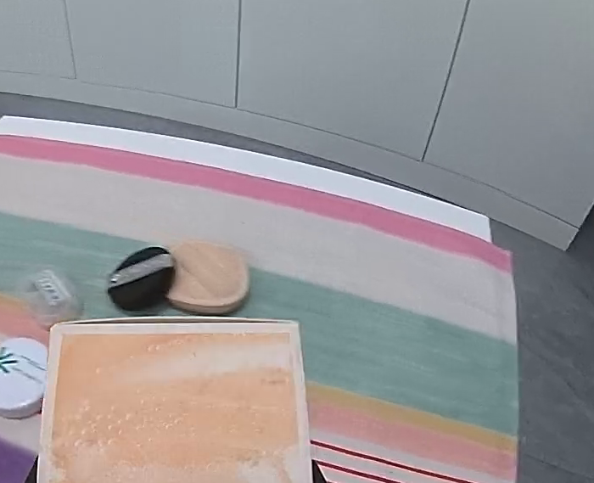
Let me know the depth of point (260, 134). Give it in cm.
The depth is 131.0 cm.

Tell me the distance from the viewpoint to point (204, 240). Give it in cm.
The depth is 42.3 cm.

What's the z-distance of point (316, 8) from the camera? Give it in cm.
Depth: 105.0 cm.

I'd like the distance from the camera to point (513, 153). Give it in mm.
That's 1133 mm.

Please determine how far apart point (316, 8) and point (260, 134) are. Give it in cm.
I'd say 37.7 cm.

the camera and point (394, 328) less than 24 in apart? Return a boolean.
True

